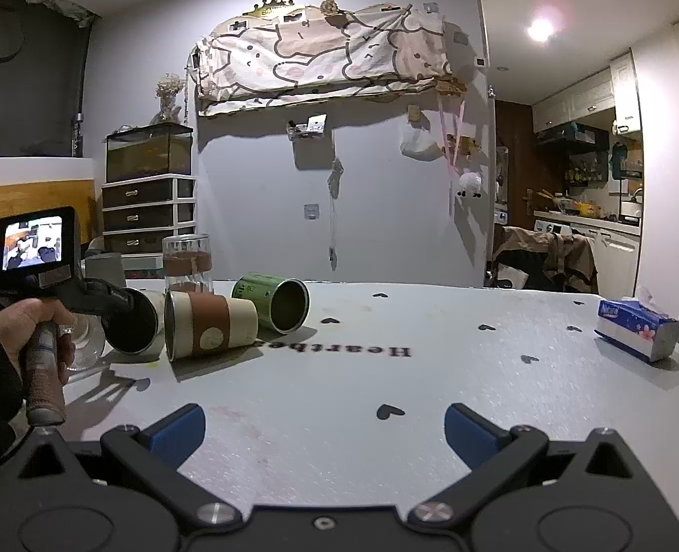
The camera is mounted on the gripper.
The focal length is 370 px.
> Measure the straight-line distance from the spot at (339, 237) to the spot at (145, 397). [m]
It comes to 1.11 meters.
> camera to the spot at (339, 237) distance pls
[m]
The camera is 1.37 meters from the spot at (339, 237).
> Tell me how far into the scene the spot at (628, 164) sits, measured from the camera. [m]
Somewhere near 1.61 meters.
> How much extra distance from the camera does the spot at (503, 34) have compared with the spot at (134, 360) in m?
Depth difference is 1.31 meters.
> Please compute the straight-line distance between the spot at (572, 217) and the spot at (503, 34). [m]
They're about 1.43 meters apart.
> What distance is there between the spot at (628, 164) and the spot at (291, 70) in m?
Straight line: 1.90 meters.
> the depth at the spot at (572, 217) in m?
Depth: 2.39 meters.
